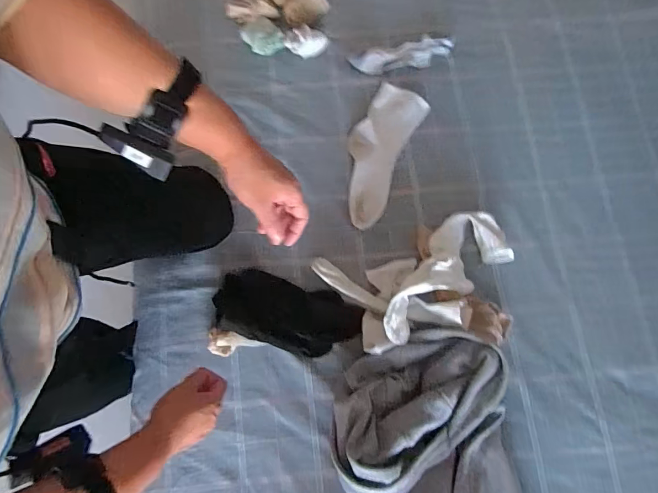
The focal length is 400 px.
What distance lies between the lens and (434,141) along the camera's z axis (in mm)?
780

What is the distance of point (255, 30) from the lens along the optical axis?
81.6cm

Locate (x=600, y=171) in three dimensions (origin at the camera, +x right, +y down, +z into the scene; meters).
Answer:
(0.536, -0.149, 0.798)

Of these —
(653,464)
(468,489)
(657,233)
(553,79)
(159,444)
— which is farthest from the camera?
(553,79)

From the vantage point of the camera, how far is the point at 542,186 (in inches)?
30.70

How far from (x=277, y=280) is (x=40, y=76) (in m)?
0.460

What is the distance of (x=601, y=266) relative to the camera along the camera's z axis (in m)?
0.746

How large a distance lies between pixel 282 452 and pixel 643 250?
75.3 cm

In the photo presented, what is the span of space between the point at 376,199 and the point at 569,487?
57.8cm

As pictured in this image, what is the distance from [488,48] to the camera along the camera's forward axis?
86.5cm

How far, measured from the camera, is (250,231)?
0.728 m

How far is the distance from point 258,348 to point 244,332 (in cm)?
4.2

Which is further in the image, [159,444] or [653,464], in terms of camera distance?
[653,464]

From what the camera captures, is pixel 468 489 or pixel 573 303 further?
pixel 573 303

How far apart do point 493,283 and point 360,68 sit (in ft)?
1.609

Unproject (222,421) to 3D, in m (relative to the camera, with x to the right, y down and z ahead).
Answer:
(-0.176, 0.290, 0.669)

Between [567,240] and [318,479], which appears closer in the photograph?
[318,479]

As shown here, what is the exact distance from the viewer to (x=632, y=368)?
2.291ft

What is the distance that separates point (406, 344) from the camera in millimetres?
663

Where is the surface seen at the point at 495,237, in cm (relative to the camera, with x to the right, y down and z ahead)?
(29.5, -1.5, 71.4)

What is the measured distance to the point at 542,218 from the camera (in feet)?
2.498

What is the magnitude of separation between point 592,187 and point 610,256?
0.136 metres

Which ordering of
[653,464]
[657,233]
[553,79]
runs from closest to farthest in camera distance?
1. [653,464]
2. [657,233]
3. [553,79]
